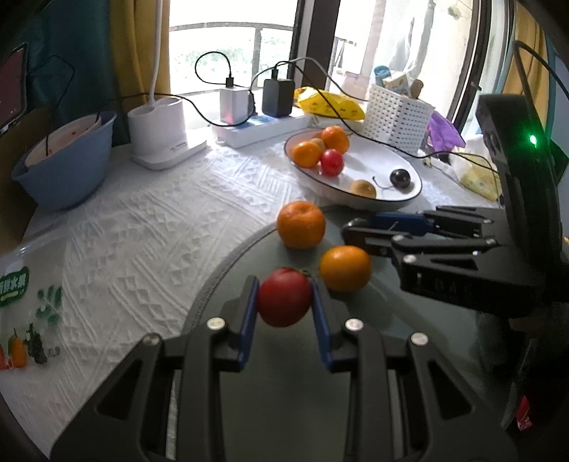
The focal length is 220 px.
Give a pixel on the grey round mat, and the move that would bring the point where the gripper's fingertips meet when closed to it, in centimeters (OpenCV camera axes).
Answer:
(249,256), offset (-2.5, -1.5, 3.4)

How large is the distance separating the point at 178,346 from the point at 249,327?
0.030 meters

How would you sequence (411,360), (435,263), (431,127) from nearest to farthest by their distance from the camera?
(411,360)
(435,263)
(431,127)

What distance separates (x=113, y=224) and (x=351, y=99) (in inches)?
17.24

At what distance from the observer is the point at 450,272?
0.074 meters

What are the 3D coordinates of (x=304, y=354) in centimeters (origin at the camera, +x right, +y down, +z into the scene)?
(1.3, 7.6, 11.7)

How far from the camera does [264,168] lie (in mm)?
257

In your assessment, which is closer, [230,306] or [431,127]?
[230,306]

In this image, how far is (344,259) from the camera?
0.136 meters

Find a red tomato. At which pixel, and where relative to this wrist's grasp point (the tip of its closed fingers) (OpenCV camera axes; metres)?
(283,301), offset (0.001, 0.000, -0.030)

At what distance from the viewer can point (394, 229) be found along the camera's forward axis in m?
0.169

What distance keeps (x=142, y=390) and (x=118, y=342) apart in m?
0.094

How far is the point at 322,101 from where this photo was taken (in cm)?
34.4

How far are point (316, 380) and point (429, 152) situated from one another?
1.563 feet

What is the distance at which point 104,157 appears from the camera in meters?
0.183

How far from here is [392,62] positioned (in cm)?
111.6

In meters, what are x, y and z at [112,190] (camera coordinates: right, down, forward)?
(-0.203, -0.047, 0.199)

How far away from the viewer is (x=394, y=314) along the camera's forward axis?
13.8 cm

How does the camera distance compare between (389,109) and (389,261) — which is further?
(389,109)

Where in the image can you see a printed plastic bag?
[25,309]
